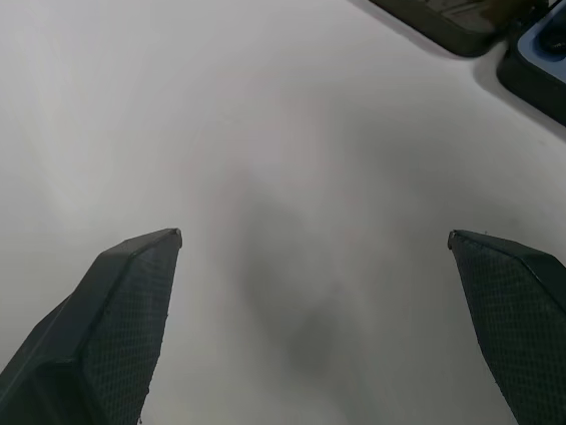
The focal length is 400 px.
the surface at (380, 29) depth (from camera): 198 mm
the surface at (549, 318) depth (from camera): 64 mm
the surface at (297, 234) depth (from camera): 144 mm
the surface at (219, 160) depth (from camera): 158 mm
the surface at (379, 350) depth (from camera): 123 mm
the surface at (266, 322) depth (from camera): 127 mm
